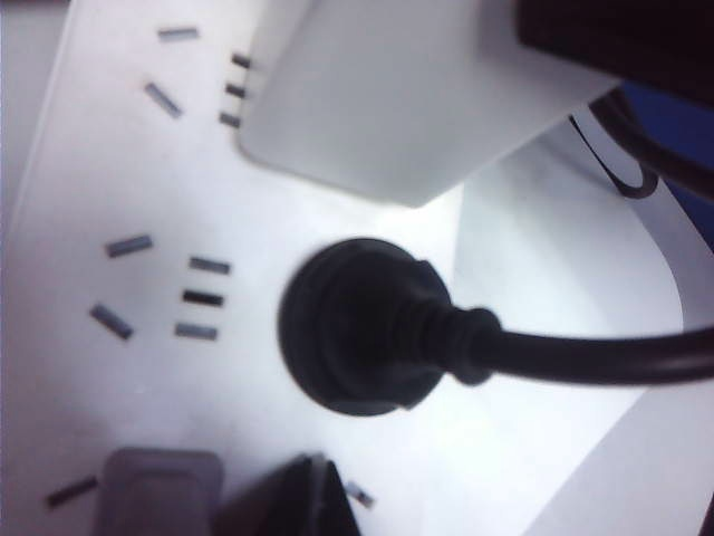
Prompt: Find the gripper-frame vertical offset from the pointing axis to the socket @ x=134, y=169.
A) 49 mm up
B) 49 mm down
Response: A) 49 mm up

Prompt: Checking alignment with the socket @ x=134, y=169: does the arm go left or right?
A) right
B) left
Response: B) left

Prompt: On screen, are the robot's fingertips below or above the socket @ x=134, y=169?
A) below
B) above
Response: A) below

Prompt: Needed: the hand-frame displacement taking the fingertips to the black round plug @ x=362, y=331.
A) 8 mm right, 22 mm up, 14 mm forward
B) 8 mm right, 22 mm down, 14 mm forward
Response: A) 8 mm right, 22 mm up, 14 mm forward

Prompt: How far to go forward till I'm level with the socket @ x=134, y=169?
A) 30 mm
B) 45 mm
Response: A) 30 mm

